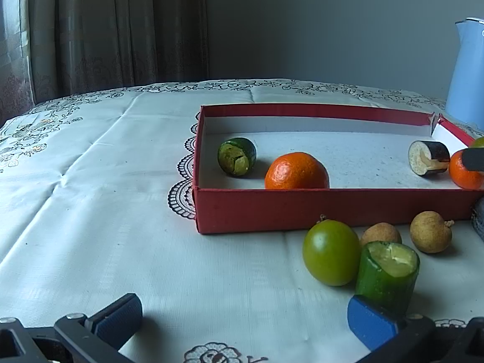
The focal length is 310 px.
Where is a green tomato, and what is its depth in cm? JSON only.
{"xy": [332, 248], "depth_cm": 15.7}
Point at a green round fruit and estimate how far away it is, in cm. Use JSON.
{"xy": [236, 154], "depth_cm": 25.5}
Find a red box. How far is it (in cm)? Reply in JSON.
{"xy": [350, 139], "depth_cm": 34.6}
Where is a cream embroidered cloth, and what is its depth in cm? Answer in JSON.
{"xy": [69, 211], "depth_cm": 22.7}
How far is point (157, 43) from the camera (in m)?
1.015
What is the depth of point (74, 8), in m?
0.542
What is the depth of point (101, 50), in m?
0.717
